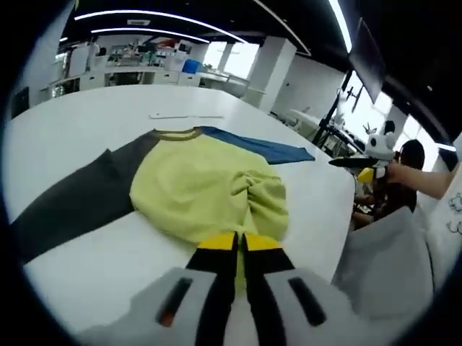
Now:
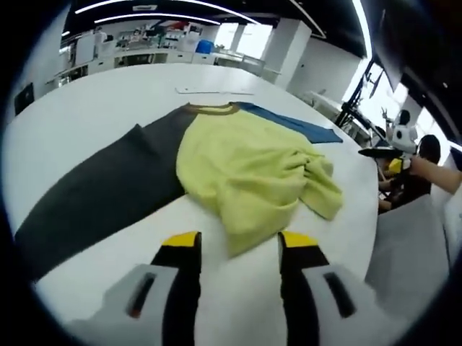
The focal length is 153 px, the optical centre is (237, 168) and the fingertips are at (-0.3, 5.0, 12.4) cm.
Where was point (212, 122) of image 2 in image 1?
[172, 148]
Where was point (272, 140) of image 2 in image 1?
[226, 163]
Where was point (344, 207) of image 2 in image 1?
[290, 229]
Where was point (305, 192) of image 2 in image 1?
[250, 215]
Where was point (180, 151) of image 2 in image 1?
[137, 175]
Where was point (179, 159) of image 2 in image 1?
[135, 181]
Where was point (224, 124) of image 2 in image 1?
[183, 149]
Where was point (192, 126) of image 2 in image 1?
[152, 151]
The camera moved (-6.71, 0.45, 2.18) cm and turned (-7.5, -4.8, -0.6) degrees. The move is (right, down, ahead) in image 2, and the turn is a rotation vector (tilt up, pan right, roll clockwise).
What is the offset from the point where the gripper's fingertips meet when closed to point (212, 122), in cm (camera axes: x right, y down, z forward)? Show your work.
Same point in image 1: (172, 148)
Lens distortion: too large to triangulate
Depth ≈ 27.8 cm
Right of the camera ≈ -4.8 cm
Down from the camera ≈ -8.7 cm
From the fingertips = (right, down, depth) - fingertips = (-4.8, -8.7, 27.8) - (-0.3, 5.0, 12.4) = (-4.5, -13.7, 15.4) cm
Would the fingertips close on that exact spot? no
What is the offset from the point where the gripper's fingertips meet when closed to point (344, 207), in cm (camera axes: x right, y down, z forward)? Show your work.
Same point in image 1: (290, 229)
Lens distortion: too large to triangulate
Depth ≈ 23.2 cm
Right of the camera ≈ 20.4 cm
Down from the camera ≈ 7.4 cm
From the fingertips = (right, down, depth) - fingertips = (20.4, 7.4, 23.2) - (-0.3, 5.0, 12.4) = (20.7, 2.4, 10.8) cm
Would the fingertips close on that exact spot? no
